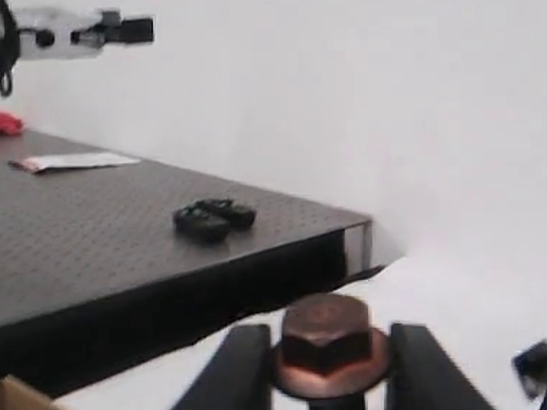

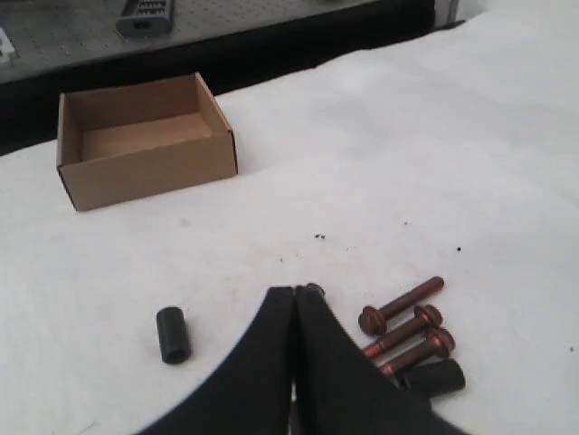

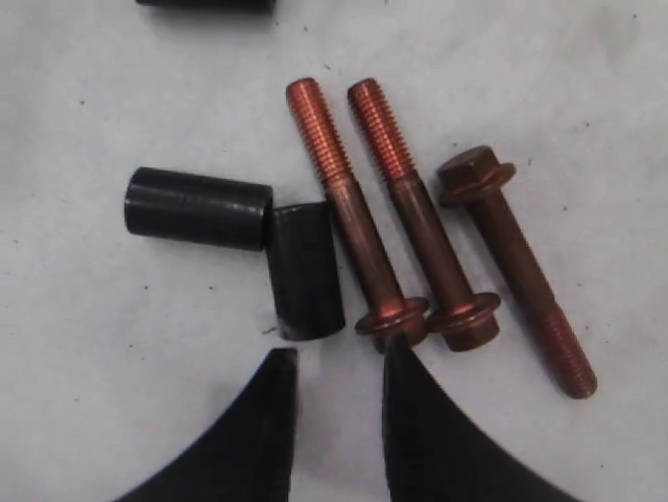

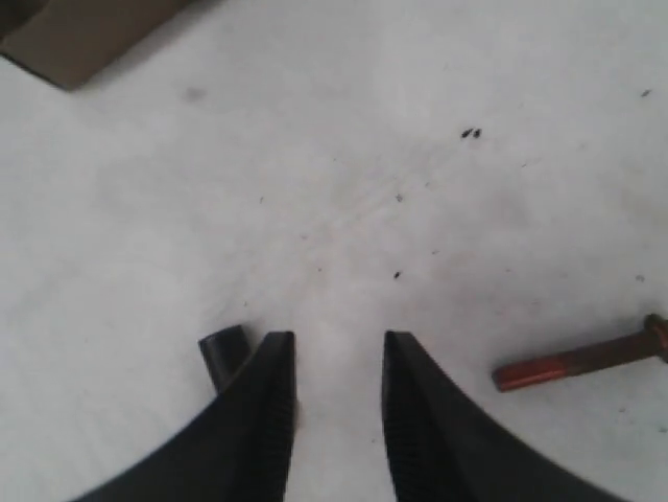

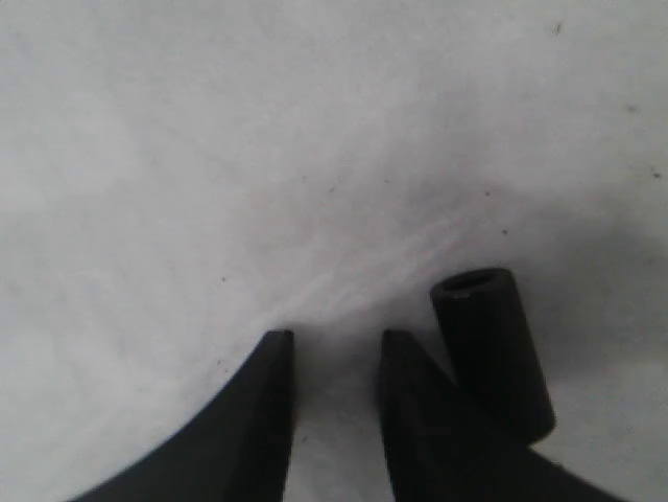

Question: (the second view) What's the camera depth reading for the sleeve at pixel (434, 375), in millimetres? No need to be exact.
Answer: It's about 251 millimeters away.

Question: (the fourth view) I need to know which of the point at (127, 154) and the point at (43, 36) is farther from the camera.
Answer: The point at (127, 154) is the farther one.

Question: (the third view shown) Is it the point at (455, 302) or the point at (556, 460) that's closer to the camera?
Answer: Should be the point at (455, 302).

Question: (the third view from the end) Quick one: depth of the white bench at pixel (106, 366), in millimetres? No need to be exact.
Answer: That's 146 millimeters.

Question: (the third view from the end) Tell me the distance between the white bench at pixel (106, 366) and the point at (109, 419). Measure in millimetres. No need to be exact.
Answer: Roughly 16 millimeters.

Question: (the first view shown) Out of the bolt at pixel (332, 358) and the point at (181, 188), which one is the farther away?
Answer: The point at (181, 188).

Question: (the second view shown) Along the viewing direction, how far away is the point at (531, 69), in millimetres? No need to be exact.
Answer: 622 millimeters, roughly.

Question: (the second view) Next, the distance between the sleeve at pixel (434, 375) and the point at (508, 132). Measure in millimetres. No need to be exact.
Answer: It comes to 333 millimeters.

